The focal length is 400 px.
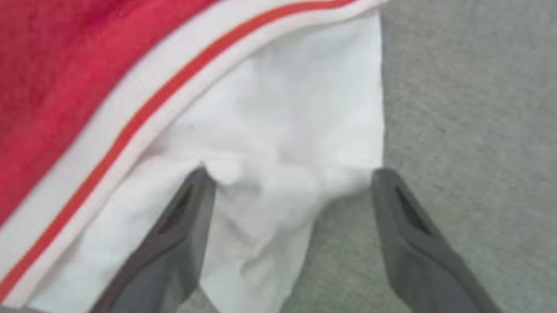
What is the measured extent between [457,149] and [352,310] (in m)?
0.070

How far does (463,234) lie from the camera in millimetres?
139

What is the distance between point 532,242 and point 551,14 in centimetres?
9.7

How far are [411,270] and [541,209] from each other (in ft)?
0.300

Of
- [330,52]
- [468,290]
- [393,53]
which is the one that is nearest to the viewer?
[468,290]

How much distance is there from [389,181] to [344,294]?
56mm

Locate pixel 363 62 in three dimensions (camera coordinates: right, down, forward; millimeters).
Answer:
(30, -33, 139)

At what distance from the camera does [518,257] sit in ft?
0.453

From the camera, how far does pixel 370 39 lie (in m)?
0.141

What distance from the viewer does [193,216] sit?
0.088m

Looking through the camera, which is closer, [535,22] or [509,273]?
[509,273]

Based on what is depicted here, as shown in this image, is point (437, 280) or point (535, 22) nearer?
point (437, 280)

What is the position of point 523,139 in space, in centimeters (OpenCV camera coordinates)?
(9.3, -0.7, 14.8)

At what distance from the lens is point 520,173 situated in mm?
145

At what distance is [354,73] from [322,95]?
16mm

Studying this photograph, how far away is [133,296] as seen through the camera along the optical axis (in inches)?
2.78

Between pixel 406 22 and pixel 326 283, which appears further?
pixel 406 22

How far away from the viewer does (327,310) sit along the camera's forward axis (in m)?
0.134

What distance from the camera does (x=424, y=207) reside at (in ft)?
0.462

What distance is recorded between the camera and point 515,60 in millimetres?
156

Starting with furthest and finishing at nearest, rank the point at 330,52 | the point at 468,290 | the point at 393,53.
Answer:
the point at 393,53, the point at 330,52, the point at 468,290

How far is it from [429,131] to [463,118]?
0.048 ft

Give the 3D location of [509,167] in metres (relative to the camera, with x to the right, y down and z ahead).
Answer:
(0.086, 0.004, 0.145)
